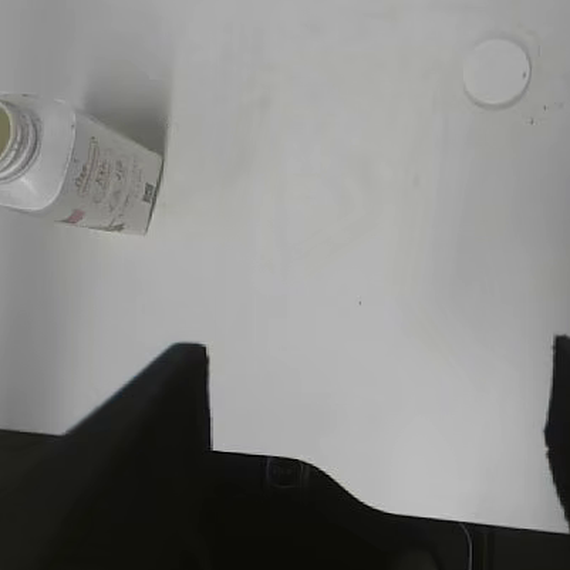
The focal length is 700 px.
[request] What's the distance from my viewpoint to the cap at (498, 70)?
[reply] 40.9 cm
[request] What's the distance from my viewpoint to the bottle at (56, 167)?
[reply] 34.4 cm
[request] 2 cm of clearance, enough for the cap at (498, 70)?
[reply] No
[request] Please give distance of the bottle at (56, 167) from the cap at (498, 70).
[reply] 24.5 cm
